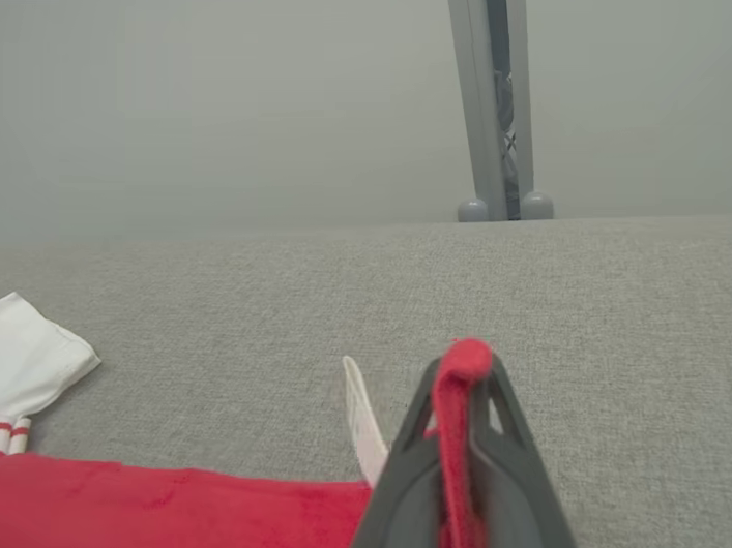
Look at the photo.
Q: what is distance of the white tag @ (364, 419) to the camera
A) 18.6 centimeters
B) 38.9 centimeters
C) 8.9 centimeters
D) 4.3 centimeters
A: A
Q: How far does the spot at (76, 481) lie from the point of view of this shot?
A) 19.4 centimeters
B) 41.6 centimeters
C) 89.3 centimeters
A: A
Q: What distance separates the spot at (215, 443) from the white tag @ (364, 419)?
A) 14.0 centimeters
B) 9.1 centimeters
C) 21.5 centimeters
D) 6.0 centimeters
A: D
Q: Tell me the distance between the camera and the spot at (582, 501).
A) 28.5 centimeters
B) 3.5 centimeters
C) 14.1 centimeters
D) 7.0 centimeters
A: C
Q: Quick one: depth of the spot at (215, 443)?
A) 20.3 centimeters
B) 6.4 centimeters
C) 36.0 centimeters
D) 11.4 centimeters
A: A
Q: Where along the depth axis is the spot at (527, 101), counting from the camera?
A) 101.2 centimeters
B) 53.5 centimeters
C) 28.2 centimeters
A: B
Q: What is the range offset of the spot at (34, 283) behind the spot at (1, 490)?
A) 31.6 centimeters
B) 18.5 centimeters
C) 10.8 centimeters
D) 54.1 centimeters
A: B
